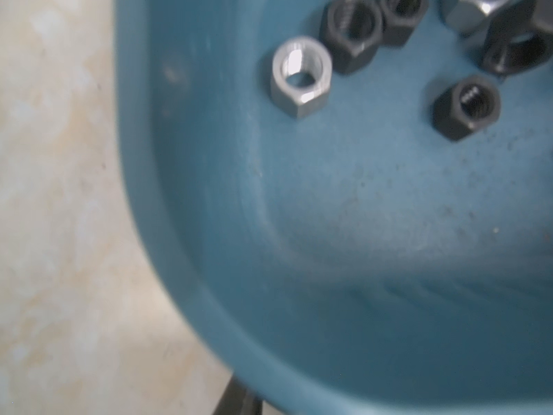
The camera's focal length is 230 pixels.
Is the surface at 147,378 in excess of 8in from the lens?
No
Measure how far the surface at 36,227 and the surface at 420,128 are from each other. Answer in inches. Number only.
6.5
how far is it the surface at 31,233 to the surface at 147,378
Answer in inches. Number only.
2.8
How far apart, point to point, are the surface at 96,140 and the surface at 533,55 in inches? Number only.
7.2
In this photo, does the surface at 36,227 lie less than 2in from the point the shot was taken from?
No
